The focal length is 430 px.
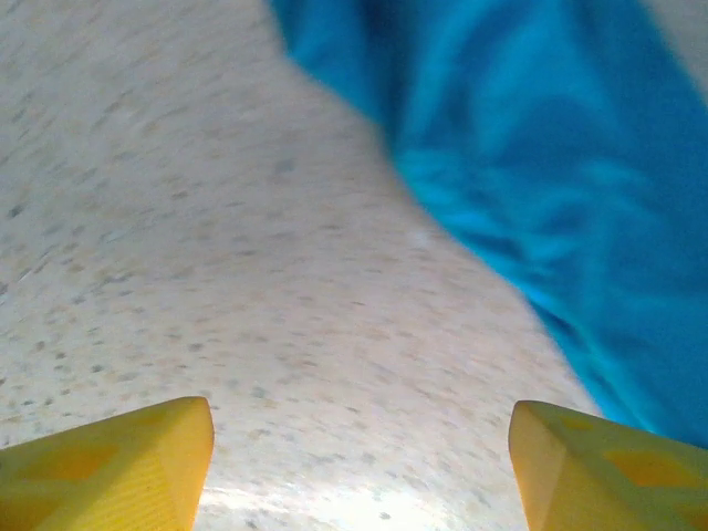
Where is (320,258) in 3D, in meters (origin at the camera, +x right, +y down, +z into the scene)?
(-0.013, -0.003, 0.173)

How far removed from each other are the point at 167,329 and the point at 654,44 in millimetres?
255

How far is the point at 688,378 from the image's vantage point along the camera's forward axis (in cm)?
21.2

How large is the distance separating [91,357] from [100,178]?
65 millimetres

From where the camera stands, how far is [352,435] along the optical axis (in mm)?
177

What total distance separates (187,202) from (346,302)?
7.2 cm

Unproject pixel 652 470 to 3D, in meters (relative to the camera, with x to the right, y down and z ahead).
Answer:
(0.048, 0.033, 0.069)

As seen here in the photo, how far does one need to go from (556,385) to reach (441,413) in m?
0.059

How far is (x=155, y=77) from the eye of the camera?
15.8 centimetres

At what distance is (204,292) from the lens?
163mm

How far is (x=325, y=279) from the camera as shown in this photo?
17.3cm

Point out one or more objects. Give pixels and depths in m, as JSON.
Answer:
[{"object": "teal shirt", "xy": [553, 167], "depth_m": 0.176}]

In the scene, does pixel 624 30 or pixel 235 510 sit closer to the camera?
pixel 235 510

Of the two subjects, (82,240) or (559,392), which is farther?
(559,392)

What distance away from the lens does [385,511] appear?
0.181 metres

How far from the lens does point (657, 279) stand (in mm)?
207

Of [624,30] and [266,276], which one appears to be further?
[624,30]

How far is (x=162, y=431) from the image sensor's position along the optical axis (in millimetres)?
74
